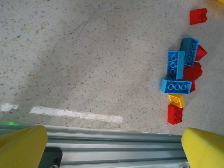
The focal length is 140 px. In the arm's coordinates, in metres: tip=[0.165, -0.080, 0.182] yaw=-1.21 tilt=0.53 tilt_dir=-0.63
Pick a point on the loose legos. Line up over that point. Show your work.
Loose legos: at (181, 75)
Going straight down, the gripper lands at: (72, 86)
Gap right in the picture: about 0.239 m
Gap up in the picture: about 0.013 m
Picture right, in the arm's axes = (cos(yaw), sin(yaw)) = (cos(-1.21), sin(-1.21)) = (0.353, -0.936)
Picture up, in the arm's axes = (-sin(yaw), cos(yaw)) = (0.936, 0.353)
Move = gap right * picture right + gap up * picture up = 0.239 * (0.353, -0.936) + 0.013 * (0.936, 0.353) = (0.097, -0.219) m
New position = tip + move = (0.165, -0.080) + (0.097, -0.219) = (0.262, -0.299) m
Distance to move = sqrt(0.097^2 + (-0.219)^2) = 0.240 m
Lined up before moving (within 0.02 m)? 0.240 >= 0.02, so no
